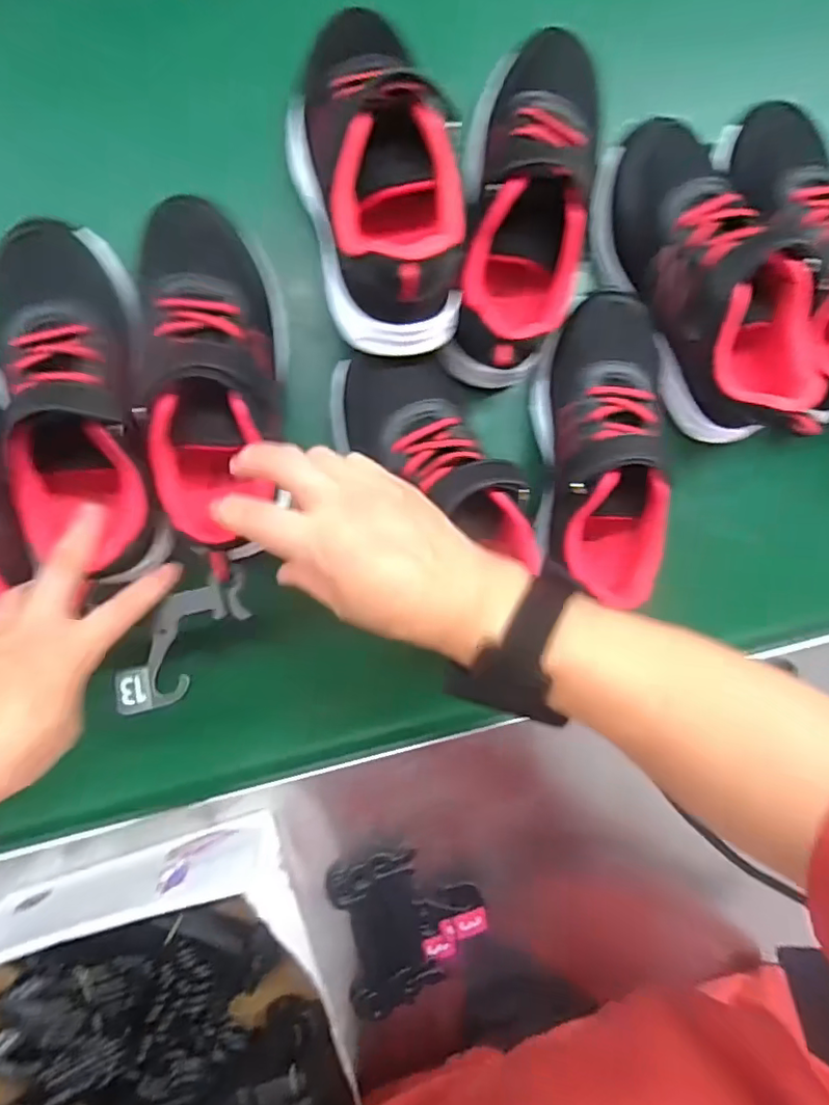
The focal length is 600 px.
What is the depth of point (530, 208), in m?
0.330
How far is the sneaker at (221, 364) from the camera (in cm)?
34.8
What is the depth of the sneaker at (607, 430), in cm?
39.2
